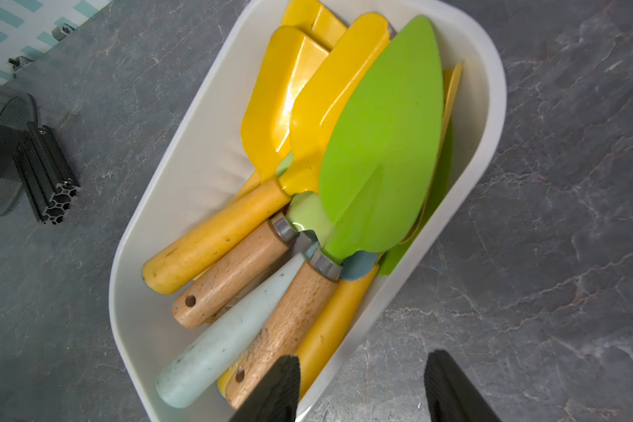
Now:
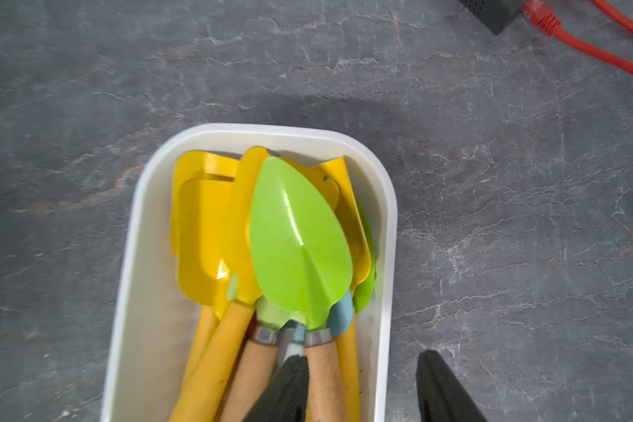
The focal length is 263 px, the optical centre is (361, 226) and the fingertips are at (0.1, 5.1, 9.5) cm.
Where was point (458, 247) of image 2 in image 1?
[591, 180]
